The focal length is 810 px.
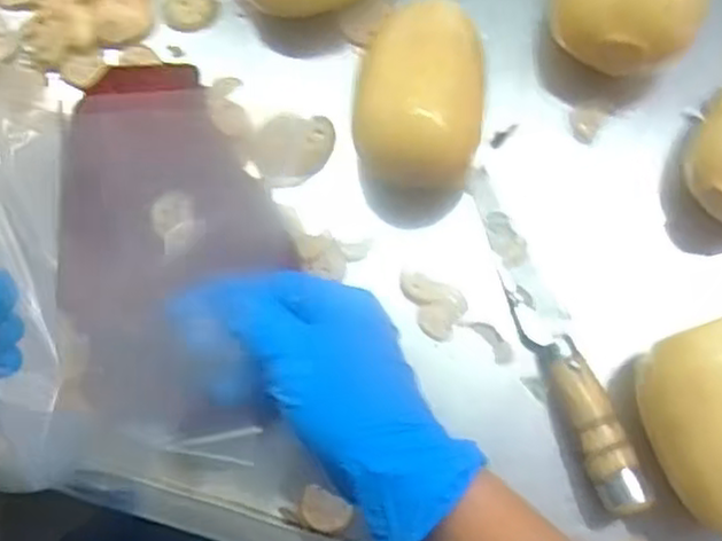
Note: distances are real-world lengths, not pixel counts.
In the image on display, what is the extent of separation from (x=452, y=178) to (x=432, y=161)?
1.9 cm

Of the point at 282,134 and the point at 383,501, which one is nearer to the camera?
the point at 383,501

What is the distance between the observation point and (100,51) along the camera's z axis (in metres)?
0.51

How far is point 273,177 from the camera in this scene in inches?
19.03

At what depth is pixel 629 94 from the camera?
486mm

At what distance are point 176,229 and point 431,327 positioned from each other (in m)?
0.15

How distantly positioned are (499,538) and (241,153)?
0.27 meters

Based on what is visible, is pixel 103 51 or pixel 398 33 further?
pixel 103 51

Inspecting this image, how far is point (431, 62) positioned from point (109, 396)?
248 millimetres

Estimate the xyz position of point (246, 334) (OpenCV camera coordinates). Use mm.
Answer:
(-51, 28, 359)

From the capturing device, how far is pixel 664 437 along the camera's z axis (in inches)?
15.91

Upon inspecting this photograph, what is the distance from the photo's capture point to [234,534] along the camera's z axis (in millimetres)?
432

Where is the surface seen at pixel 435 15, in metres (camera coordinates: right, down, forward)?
(0.040, -0.136, 0.435)

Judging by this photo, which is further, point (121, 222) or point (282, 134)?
point (282, 134)

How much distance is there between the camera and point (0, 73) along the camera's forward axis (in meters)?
0.50

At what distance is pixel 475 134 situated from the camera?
446 millimetres

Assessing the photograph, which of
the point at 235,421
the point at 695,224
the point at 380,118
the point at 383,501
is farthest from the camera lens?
the point at 695,224

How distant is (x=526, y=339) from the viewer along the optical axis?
45.7cm

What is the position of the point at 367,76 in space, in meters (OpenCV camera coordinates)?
(0.004, -0.105, 0.441)

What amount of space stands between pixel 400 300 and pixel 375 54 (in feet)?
0.45

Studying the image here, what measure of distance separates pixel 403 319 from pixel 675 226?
0.18m

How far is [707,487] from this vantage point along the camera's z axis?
38.8 centimetres

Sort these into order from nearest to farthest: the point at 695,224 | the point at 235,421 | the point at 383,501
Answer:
the point at 383,501, the point at 235,421, the point at 695,224
